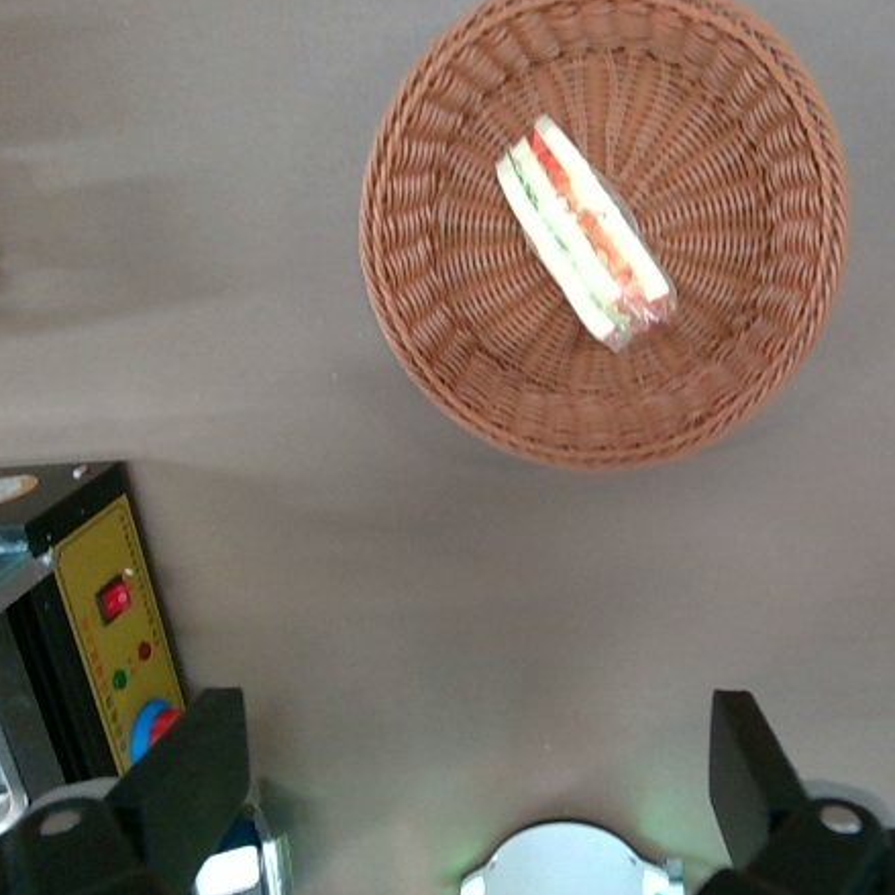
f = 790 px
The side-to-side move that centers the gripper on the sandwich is 3.7 centimeters right.
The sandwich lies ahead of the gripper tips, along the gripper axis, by 29.5 centimeters.
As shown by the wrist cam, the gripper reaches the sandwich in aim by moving up.
